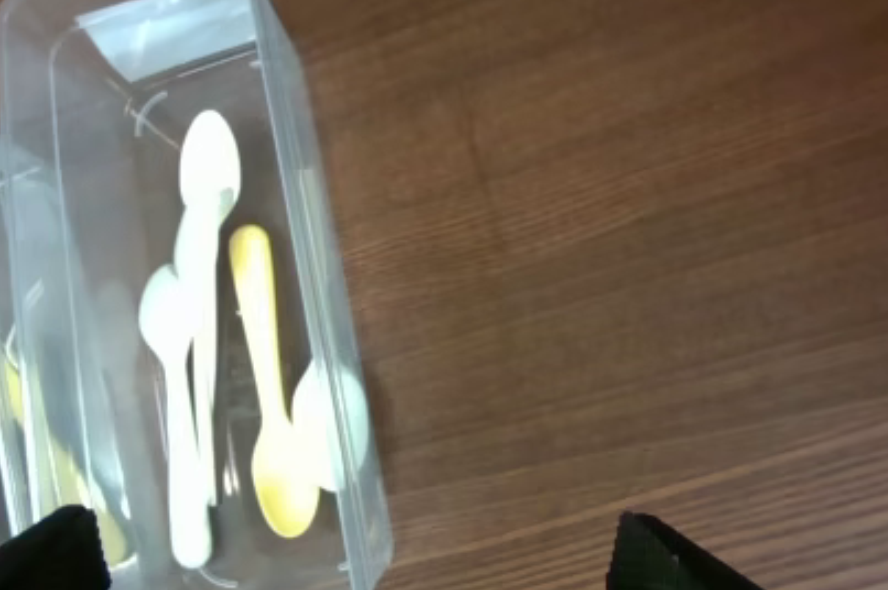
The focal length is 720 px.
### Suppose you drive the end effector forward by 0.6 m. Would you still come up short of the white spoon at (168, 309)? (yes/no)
No

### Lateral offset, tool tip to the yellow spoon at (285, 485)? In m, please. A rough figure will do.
Looks like 0.04 m left.

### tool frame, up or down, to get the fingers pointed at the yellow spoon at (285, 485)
Go down.

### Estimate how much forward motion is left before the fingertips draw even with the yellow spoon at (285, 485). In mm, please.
Around 204 mm to go.

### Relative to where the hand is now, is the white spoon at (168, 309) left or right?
Should be left.

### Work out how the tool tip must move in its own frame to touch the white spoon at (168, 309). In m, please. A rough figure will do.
Go 0.10 m left, 0.10 m down and 0.28 m forward.

